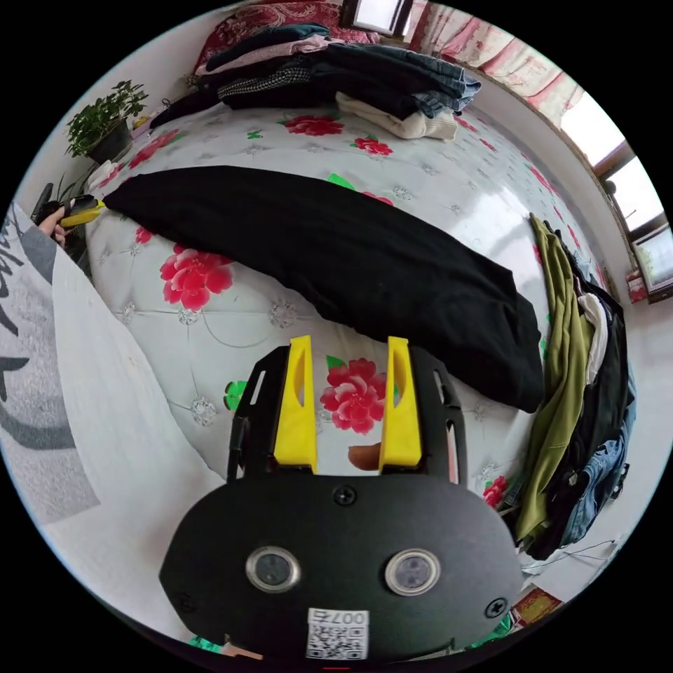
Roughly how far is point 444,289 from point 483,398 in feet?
0.51

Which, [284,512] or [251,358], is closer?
[284,512]

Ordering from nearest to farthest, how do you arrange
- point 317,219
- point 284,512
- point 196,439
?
point 284,512, point 196,439, point 317,219

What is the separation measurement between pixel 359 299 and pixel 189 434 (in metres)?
0.24

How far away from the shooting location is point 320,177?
23.6 centimetres

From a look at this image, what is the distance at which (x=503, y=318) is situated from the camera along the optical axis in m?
0.21

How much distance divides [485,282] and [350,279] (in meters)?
0.20

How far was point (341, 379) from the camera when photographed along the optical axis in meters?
0.20

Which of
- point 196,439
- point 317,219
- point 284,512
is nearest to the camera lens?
point 284,512

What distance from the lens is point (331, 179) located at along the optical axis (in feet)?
0.78

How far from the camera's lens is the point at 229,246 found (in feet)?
0.65

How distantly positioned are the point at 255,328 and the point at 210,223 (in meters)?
0.16

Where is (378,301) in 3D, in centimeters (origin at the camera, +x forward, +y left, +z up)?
(19.7, -4.2, 4.2)

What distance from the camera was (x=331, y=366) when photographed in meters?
0.20

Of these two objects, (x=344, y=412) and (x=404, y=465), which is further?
(x=344, y=412)

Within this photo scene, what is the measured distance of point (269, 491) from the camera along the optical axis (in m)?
0.04

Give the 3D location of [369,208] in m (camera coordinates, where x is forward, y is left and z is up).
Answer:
(0.222, -0.041, 0.177)

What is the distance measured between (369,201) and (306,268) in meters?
0.14

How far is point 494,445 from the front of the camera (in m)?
0.21

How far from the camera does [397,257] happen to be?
0.702 feet

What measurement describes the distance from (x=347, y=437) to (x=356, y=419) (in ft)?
0.07

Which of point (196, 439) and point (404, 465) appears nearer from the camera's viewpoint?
point (404, 465)

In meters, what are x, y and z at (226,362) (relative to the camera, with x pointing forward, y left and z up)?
(0.185, 0.116, -0.020)
